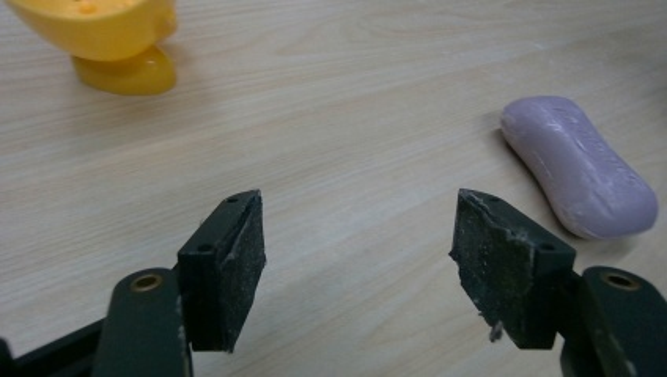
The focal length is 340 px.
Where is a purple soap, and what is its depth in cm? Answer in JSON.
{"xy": [578, 165], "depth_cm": 18.4}
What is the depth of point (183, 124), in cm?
17.4
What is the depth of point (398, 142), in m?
0.201
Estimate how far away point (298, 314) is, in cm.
13.4
